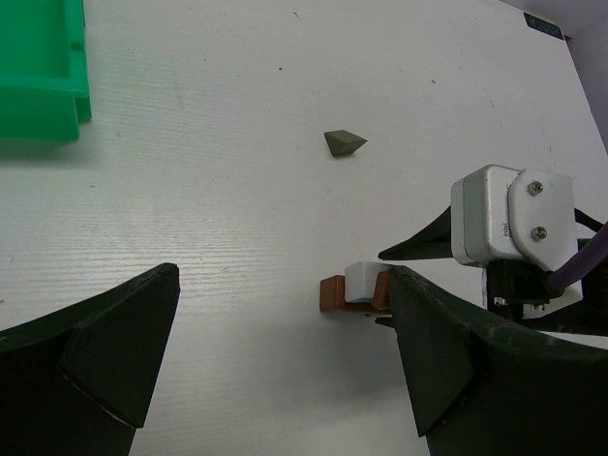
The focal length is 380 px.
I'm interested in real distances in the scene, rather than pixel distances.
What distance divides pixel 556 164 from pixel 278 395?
0.55 metres

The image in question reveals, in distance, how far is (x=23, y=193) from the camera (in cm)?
27.2

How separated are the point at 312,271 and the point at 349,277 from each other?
4.4cm

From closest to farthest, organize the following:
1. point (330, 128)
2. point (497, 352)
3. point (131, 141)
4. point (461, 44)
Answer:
1. point (497, 352)
2. point (131, 141)
3. point (330, 128)
4. point (461, 44)

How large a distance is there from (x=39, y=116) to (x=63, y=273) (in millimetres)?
112

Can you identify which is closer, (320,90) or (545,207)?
(545,207)

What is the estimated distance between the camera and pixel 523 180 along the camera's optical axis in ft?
0.53

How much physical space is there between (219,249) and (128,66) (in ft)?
0.61

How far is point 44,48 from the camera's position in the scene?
1.015ft

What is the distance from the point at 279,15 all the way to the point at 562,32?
663 mm

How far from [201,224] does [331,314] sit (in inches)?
5.61

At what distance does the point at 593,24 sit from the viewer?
2.479 ft

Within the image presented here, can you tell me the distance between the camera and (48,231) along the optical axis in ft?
0.89

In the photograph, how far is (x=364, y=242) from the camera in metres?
0.39

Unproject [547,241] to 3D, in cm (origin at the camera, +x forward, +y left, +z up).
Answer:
(15.8, -10.1, -0.6)

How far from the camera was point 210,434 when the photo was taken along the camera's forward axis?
0.28m

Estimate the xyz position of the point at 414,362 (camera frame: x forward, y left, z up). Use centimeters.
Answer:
(11.7, -3.4, -4.1)

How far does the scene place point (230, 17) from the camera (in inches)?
15.84

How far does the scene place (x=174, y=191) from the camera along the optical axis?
0.32m

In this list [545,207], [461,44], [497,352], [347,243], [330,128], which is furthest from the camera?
[461,44]

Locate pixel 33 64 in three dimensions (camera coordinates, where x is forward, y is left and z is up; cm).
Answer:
(30.3, 22.1, 13.4)

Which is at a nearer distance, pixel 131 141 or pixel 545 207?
pixel 545 207

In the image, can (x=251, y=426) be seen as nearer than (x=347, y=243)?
Yes
